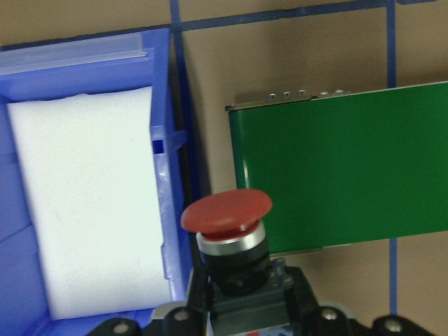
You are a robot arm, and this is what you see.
Prompt: If the image were flipped only top to bottom, which side of the red button @ column 226, row 215 would the white foam be on, left or right?
Response: Left.

Prompt: If I add a logo on one half, which half makes it overlap the white foam, left or right?
Response: Left.

Prompt: Suppose the image is a map with north at the bottom. Is the red button @ column 226, row 215 north of the white foam?
Response: Yes.

